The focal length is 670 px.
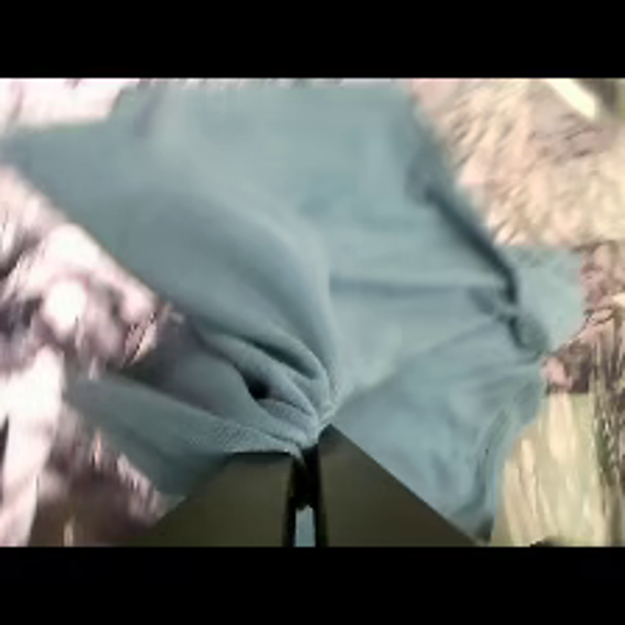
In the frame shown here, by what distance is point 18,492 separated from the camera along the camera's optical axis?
0.333 metres

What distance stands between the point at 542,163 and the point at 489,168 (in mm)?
115

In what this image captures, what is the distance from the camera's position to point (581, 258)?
768mm

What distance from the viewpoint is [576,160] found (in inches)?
31.16

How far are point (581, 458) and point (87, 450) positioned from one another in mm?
574

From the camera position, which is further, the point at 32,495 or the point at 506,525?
the point at 506,525

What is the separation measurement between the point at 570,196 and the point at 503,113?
14.9cm

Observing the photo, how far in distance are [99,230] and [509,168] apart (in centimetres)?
46.7

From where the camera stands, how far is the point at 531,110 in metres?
0.729

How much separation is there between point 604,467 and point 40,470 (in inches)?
25.70

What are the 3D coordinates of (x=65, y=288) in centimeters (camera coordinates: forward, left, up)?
(35.4, 12.0, 1.8)

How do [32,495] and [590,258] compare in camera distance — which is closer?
[32,495]

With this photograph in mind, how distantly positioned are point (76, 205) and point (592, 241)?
2.124 feet

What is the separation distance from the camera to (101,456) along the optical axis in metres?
0.364

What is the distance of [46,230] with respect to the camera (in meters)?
0.348

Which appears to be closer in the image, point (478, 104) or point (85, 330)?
point (85, 330)

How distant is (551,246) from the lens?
0.712 metres

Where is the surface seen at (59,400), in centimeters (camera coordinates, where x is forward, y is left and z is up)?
(35.0, 12.1, -4.0)

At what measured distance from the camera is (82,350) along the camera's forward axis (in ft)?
1.181

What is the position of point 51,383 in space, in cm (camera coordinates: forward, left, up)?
(34.8, 12.5, -3.1)

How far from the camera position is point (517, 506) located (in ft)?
2.090
